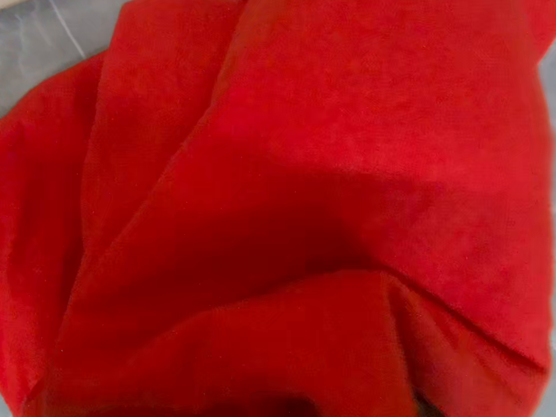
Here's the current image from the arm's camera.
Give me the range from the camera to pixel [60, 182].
around 12.9 cm

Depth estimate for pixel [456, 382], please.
around 10.0 cm

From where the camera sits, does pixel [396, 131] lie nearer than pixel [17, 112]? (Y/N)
Y

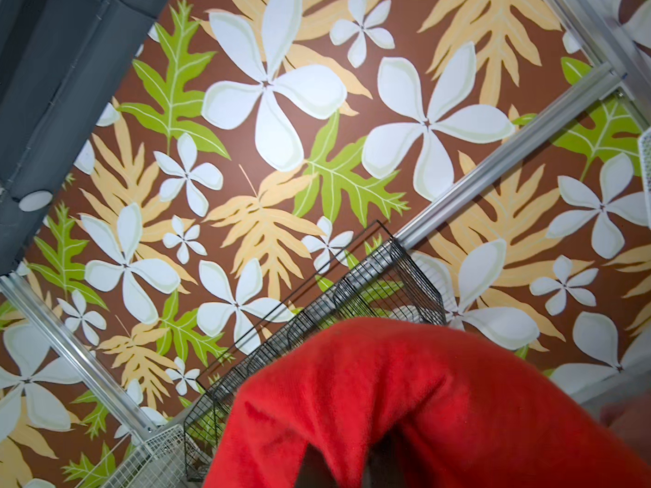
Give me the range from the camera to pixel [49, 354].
around 83.2 cm

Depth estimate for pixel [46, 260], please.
around 80.6 cm

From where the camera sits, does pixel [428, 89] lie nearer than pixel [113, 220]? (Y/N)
Y

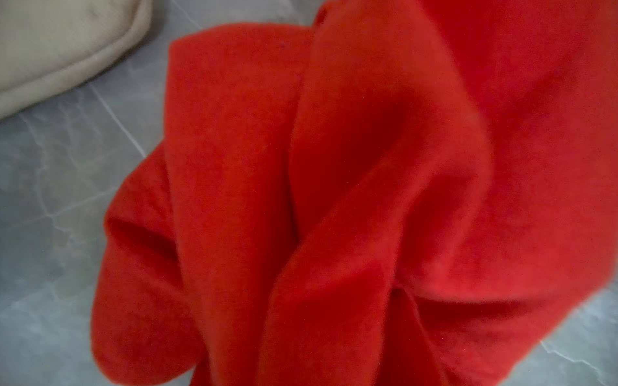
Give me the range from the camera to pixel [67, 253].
around 9.4 cm

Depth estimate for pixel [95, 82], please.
around 9.1 cm

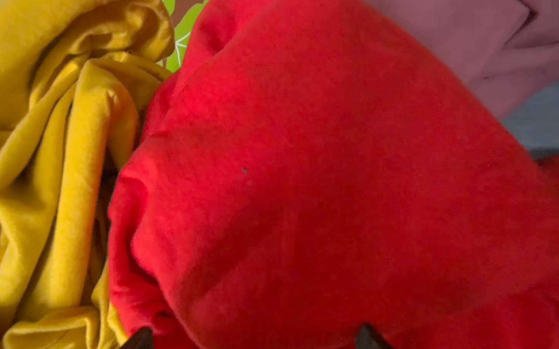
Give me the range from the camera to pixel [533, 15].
around 14.9 cm

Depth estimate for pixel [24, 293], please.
around 10.9 cm

